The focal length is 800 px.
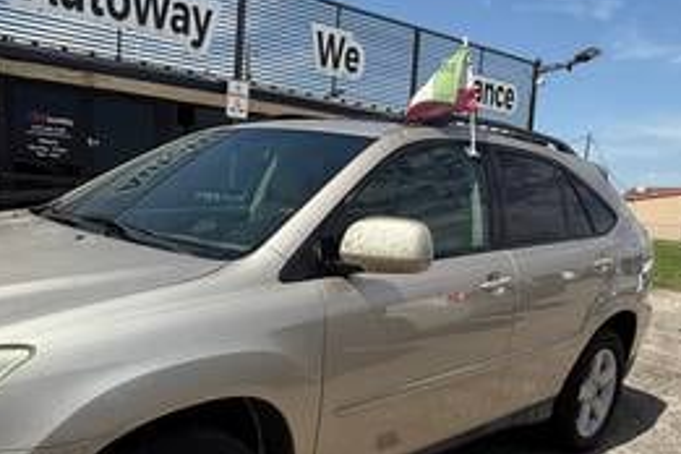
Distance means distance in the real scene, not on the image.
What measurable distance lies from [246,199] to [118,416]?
3.82ft

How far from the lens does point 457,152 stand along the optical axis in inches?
140

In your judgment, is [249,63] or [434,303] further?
[249,63]

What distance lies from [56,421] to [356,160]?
1540 millimetres

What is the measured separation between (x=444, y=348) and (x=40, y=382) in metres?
1.69

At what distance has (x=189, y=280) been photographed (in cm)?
230

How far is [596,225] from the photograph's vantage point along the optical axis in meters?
4.42

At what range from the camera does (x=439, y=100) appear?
369 cm

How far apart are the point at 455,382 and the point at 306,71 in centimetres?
1093

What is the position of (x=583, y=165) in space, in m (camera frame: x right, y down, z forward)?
(1.33, -0.33, 4.61)

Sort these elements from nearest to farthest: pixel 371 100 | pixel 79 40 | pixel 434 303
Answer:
pixel 434 303 < pixel 79 40 < pixel 371 100

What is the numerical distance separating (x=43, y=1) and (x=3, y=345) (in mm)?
9151

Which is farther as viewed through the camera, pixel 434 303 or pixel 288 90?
pixel 288 90

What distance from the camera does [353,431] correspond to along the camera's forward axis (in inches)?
108

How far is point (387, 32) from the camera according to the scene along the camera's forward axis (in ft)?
48.9

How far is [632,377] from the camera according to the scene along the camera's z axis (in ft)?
21.8

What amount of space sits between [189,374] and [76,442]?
358 millimetres

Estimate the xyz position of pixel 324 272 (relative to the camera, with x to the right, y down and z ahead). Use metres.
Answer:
(-0.06, 0.15, 2.60)

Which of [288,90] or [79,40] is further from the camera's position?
[288,90]

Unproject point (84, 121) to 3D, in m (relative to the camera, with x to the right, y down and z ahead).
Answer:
(-3.49, -1.43, 10.69)

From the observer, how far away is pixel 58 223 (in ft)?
9.90

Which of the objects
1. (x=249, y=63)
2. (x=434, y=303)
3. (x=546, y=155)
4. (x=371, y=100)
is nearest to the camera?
(x=434, y=303)

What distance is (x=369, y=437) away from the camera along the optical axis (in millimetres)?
2820
